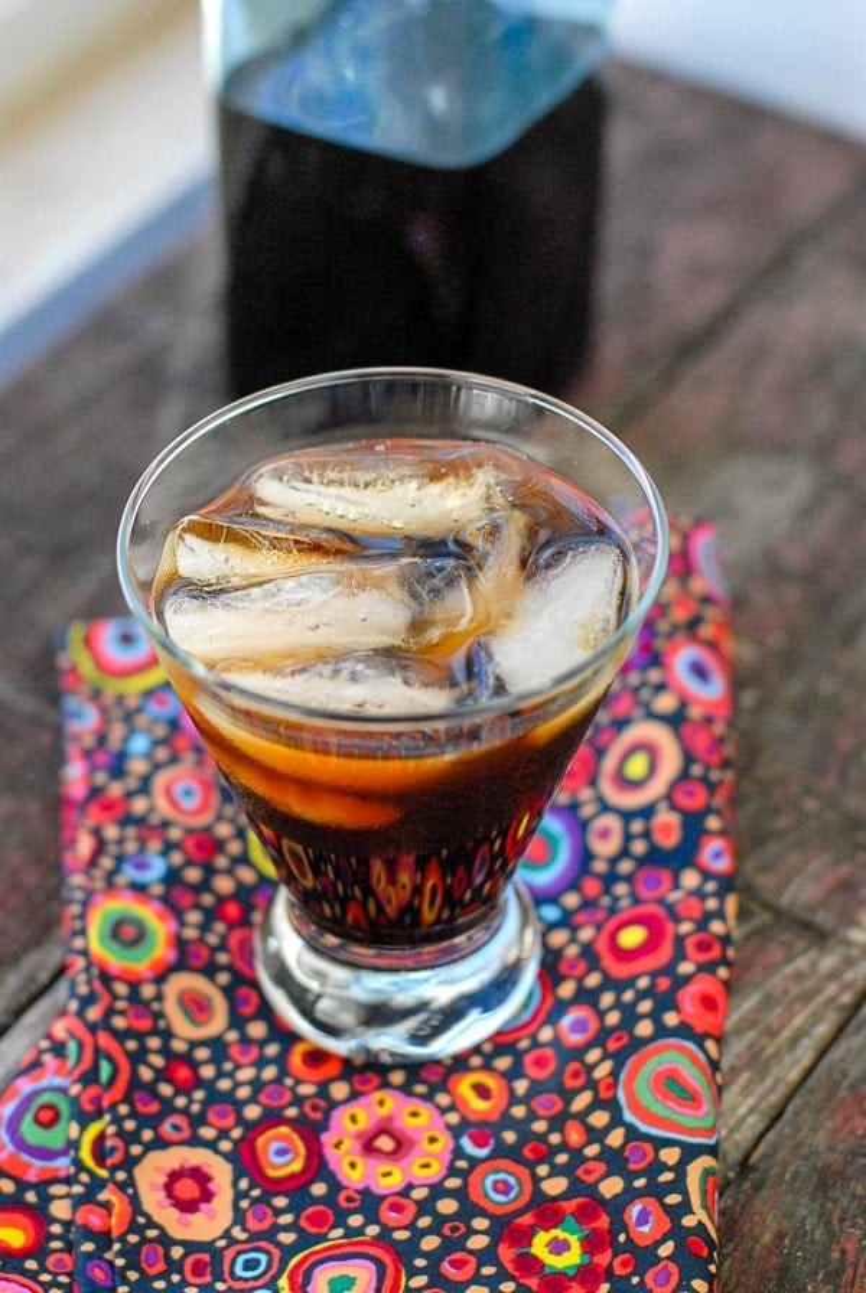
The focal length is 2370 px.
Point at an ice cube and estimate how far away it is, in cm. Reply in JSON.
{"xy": [292, 615], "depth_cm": 45.0}
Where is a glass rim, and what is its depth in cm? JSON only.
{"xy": [397, 716], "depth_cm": 41.4}
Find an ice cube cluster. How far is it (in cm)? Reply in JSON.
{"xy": [393, 580], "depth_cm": 45.7}
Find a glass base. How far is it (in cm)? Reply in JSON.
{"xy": [397, 990], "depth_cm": 49.6}
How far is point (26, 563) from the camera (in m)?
0.588
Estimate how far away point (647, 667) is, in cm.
55.3
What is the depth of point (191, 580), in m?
0.462
